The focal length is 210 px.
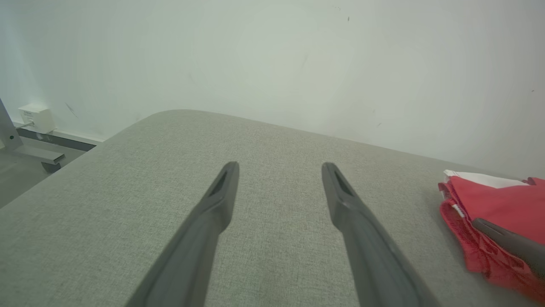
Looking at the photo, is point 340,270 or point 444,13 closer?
point 340,270

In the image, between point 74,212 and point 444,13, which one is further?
point 444,13

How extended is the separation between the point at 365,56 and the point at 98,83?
83.1 centimetres

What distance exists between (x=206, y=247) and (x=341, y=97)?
0.62 metres

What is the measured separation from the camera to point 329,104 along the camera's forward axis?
615 mm

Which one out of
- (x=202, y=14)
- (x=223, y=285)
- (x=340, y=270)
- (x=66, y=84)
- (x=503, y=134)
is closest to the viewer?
(x=223, y=285)

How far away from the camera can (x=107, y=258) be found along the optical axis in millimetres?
180

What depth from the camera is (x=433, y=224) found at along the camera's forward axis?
26.5cm

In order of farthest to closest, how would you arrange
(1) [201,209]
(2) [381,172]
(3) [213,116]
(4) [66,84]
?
(4) [66,84] → (3) [213,116] → (2) [381,172] → (1) [201,209]

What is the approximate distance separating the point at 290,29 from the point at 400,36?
0.918 ft

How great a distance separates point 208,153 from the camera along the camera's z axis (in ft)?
1.07

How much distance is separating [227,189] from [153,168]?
246 millimetres

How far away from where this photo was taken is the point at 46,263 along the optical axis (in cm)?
16.7

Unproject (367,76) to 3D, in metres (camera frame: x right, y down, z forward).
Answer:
(0.262, -0.237, 0.565)

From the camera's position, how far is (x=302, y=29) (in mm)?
527

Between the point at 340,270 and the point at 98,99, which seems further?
the point at 98,99

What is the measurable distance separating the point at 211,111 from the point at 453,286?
26.29 inches

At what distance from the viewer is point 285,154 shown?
35.2cm

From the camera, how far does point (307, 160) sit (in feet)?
1.13

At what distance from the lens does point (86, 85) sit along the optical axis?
2.177 feet

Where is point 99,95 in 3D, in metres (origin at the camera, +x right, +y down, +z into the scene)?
(-0.588, -0.226, 0.678)

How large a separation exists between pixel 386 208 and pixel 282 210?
0.477 ft

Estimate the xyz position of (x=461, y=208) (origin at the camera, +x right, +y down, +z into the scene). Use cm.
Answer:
(23.0, 5.6, 24.2)
